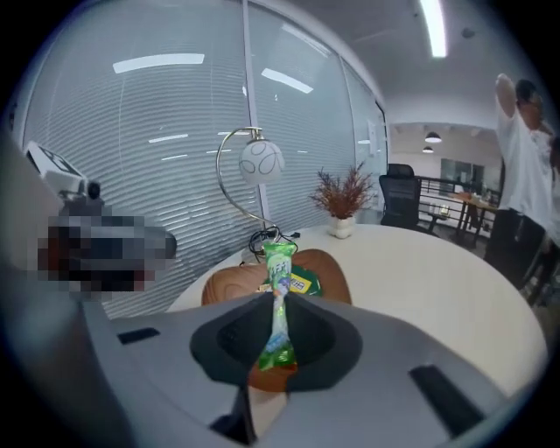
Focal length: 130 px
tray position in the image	<328, 267>
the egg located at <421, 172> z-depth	not in the image
